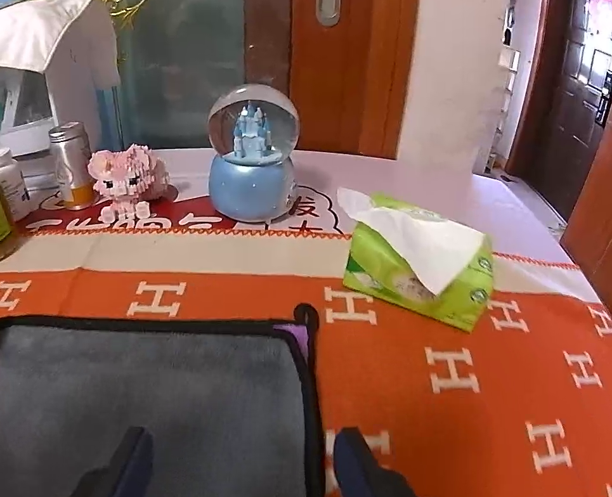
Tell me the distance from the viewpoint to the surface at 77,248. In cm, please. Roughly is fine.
38
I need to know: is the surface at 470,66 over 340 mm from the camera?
yes
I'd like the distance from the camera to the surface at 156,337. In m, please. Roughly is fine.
0.28
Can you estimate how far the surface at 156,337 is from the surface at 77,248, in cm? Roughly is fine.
19
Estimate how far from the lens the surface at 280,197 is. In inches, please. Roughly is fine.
17
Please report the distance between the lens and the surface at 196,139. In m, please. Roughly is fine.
0.70
